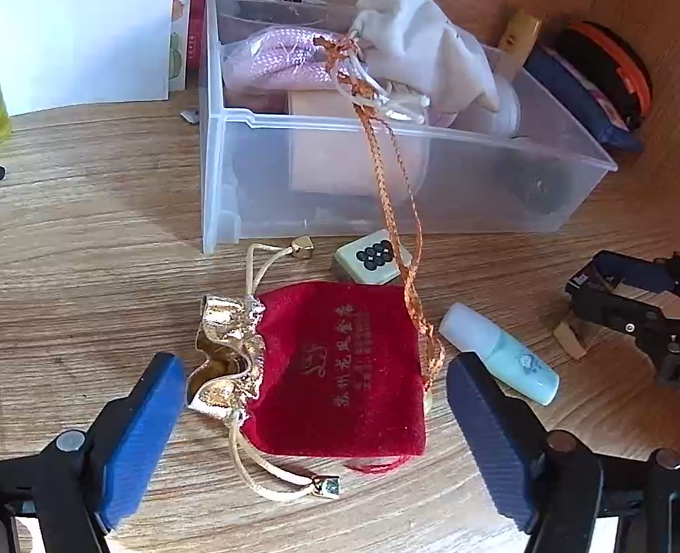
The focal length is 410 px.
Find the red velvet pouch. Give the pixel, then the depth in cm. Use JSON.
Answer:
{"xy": [343, 366], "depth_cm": 14.3}

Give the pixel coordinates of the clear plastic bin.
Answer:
(328,204)

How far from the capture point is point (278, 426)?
12.9 centimetres

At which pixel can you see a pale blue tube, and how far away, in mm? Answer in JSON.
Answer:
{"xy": [503, 354], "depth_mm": 181}

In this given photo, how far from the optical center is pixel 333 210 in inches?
7.64

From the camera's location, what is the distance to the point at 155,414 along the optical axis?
8.6cm

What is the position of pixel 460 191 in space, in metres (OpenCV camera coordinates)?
(0.064, -0.044, 0.205)

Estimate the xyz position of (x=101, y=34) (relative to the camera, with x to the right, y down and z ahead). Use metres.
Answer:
(-0.151, -0.153, 0.193)

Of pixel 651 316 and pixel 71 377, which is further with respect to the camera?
pixel 651 316

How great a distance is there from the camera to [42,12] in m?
0.16

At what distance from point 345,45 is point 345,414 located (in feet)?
0.52

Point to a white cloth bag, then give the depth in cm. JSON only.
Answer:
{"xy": [422, 47], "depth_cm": 17.4}

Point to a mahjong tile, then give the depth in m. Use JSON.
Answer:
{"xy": [370, 256], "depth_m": 0.192}

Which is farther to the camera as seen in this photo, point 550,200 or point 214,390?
point 550,200

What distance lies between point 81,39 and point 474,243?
0.937 ft

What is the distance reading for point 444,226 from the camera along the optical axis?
0.758ft

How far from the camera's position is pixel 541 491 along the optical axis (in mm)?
63

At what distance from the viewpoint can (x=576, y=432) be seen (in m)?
0.18

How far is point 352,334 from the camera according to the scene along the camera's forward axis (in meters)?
0.15

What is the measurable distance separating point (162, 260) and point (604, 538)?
0.865ft

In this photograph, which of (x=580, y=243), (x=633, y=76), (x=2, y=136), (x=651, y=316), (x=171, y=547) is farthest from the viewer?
(x=633, y=76)

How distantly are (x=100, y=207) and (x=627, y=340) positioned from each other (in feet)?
1.12
